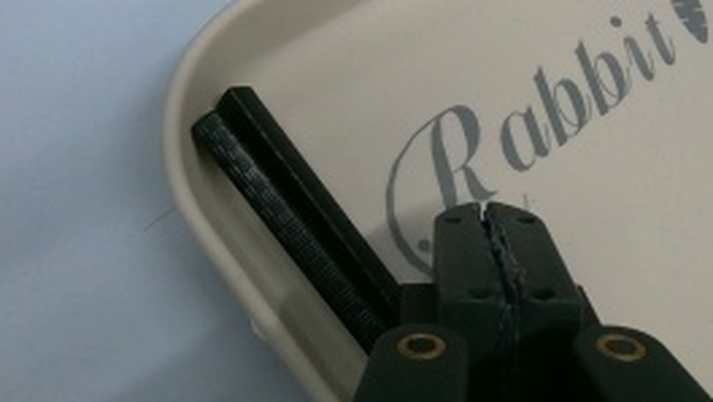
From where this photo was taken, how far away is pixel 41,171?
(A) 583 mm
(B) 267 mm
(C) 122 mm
C
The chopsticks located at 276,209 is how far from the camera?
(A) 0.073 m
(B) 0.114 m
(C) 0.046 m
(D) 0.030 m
B
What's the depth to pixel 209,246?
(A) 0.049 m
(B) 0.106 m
B
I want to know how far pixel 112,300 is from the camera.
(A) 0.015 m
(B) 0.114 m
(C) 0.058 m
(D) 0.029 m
B
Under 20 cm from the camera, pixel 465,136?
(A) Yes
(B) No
A
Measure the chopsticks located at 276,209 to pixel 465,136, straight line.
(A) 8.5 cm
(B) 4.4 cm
B
